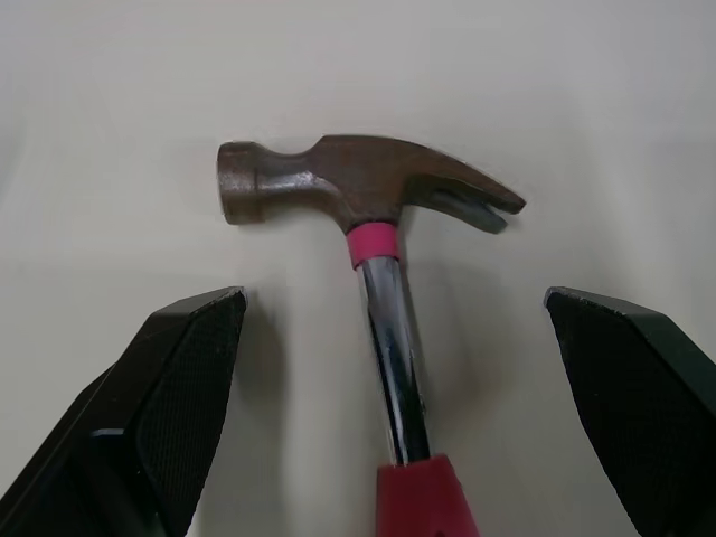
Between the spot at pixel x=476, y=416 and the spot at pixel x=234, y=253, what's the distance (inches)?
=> 2.7 inches
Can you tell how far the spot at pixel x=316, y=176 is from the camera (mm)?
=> 106 millimeters
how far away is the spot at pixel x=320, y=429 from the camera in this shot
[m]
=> 0.098 meters
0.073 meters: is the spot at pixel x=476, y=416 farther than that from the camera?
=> Yes
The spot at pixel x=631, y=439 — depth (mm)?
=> 71 millimeters
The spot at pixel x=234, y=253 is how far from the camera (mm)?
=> 109 millimeters
